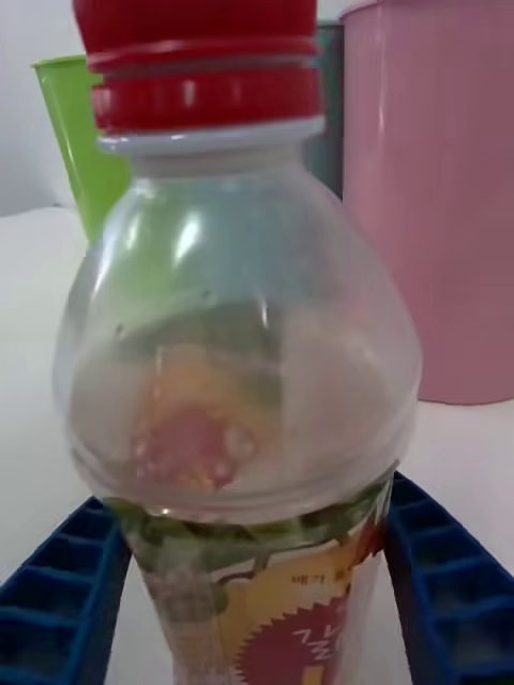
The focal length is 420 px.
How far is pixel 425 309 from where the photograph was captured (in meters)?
0.259

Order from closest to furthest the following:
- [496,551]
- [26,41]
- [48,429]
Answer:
[496,551]
[48,429]
[26,41]

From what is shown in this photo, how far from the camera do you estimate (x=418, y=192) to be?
22.7 cm

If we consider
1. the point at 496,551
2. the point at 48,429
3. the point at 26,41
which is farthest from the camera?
the point at 26,41

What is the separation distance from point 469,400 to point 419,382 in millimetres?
36

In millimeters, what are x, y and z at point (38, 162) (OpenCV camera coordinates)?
(-436, -373, 846)

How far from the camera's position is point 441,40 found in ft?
0.619

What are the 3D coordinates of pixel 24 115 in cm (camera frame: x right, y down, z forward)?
(-43.5, -44.0, 79.2)

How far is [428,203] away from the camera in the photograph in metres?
0.227

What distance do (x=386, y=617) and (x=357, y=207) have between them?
0.220 m

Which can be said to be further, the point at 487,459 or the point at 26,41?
the point at 26,41

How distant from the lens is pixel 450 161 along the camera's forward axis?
0.212 meters

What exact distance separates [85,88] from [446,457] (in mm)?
410

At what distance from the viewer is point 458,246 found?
0.761 feet

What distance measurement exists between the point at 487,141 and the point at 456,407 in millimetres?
163

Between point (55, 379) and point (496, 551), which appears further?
point (55, 379)

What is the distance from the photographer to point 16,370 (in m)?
0.363

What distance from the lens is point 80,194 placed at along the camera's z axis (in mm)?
438

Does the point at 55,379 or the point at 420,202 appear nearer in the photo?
the point at 420,202

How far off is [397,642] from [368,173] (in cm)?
23.3

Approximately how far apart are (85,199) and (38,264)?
0.218m

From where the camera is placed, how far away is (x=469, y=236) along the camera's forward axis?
0.744 ft

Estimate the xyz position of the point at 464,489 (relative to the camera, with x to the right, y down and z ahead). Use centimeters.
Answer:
(11.4, 7.7, 22.4)
